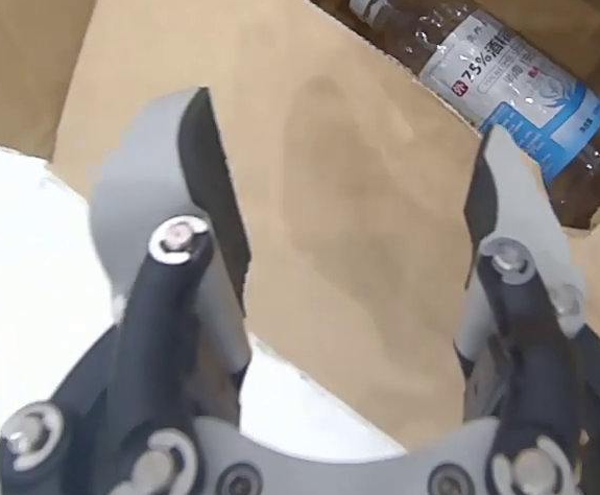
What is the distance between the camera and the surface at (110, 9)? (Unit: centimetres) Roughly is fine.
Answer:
Approximately 18 centimetres
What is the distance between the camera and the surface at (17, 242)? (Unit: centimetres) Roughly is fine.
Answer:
Approximately 43 centimetres
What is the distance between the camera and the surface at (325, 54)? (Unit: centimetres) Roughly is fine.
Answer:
Approximately 16 centimetres
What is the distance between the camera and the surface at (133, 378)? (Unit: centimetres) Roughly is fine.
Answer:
Approximately 8 centimetres
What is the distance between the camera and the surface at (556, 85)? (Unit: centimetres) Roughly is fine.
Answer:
Approximately 24 centimetres
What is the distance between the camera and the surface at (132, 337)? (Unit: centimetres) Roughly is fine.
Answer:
Approximately 8 centimetres
